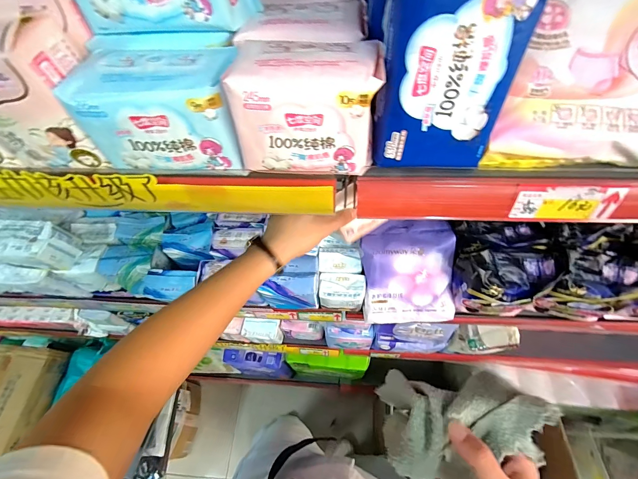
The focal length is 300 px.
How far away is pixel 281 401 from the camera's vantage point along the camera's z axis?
4.639 feet

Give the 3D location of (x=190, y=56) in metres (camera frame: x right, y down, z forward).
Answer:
(-0.097, -0.138, 0.228)

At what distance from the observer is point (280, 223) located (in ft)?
1.200

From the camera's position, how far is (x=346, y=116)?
211mm

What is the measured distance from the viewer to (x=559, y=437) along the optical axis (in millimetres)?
830

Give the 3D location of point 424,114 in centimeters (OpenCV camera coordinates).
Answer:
(7.6, -8.9, 21.5)

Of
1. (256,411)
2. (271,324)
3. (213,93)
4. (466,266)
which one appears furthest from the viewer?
(256,411)

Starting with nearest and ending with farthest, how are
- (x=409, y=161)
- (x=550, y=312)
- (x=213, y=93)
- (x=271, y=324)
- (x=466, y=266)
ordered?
(x=213, y=93) → (x=409, y=161) → (x=466, y=266) → (x=550, y=312) → (x=271, y=324)

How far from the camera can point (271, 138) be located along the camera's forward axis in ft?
0.752

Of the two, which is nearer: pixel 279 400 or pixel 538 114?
pixel 538 114

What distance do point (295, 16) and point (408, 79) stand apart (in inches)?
4.64

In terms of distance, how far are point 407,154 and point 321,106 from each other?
8.0 centimetres

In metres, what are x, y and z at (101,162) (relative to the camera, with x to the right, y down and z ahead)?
(-0.200, -0.070, 0.277)

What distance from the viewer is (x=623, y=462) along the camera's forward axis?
0.916 meters

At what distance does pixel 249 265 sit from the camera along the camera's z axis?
35.6 cm

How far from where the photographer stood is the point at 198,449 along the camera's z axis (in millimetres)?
1332

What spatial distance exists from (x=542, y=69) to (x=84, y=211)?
0.753m

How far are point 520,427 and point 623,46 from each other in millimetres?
314

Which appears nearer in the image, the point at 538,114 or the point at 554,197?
the point at 538,114

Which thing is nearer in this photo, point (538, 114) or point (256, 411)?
point (538, 114)

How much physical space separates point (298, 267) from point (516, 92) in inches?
14.54

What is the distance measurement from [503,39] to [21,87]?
32.0cm

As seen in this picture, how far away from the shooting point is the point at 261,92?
20.3cm
